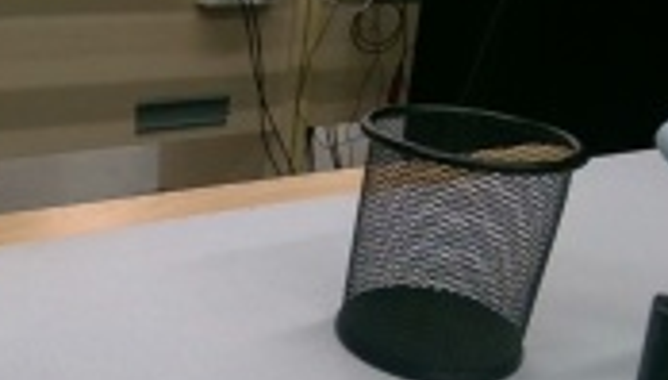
Is the surface at x=489, y=120 or the surface at x=71, y=362 the nearer one?
Options: the surface at x=71, y=362 | the surface at x=489, y=120
-> the surface at x=71, y=362
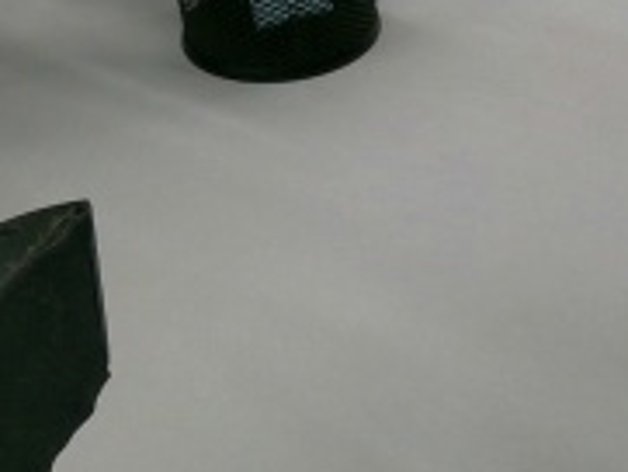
Is the surface at x=612, y=359 or the surface at x=466, y=262 the nearer one?
Options: the surface at x=612, y=359 | the surface at x=466, y=262
-> the surface at x=612, y=359
